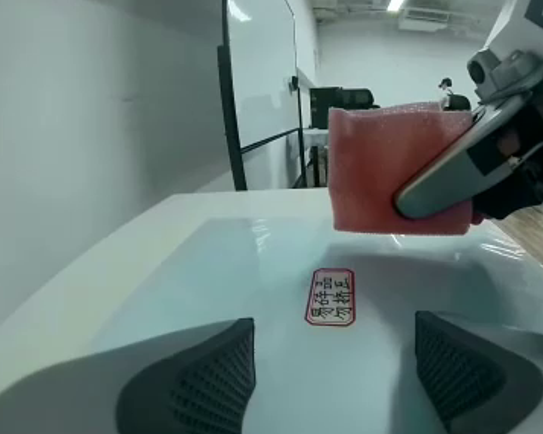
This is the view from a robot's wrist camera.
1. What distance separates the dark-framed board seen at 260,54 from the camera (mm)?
Approximately 859 mm
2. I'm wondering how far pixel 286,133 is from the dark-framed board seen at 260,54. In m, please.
Approximately 0.539 m
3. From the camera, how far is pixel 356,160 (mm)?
Approximately 145 mm
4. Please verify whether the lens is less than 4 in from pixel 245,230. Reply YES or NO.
NO
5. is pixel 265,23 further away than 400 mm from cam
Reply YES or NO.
YES
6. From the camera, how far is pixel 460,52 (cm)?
Approximately 324.8 cm
